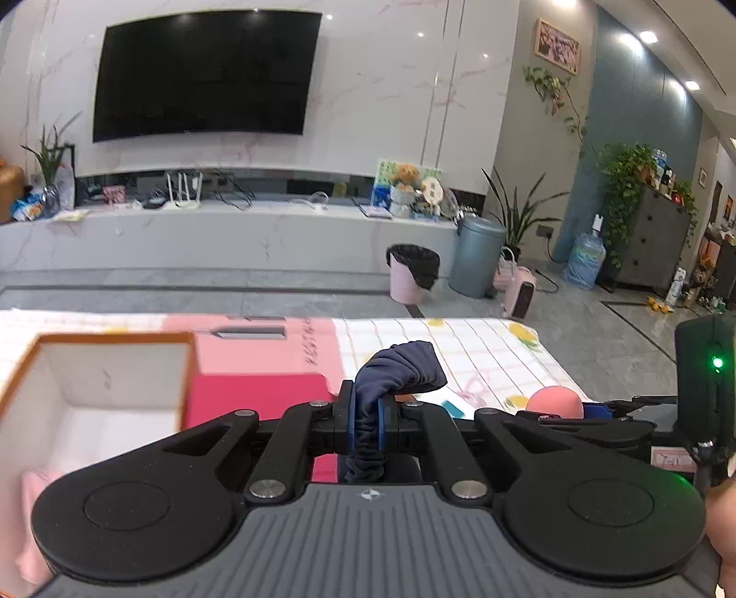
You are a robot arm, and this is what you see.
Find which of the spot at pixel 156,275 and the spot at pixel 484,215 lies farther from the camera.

the spot at pixel 484,215

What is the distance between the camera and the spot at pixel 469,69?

about 1.57 metres

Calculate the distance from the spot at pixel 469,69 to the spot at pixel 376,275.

about 1.34 metres

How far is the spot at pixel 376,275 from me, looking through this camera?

about 1.81 metres

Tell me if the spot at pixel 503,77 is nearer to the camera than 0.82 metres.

no

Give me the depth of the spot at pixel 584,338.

about 1.55 metres

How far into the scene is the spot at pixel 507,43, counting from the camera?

about 1.51 metres

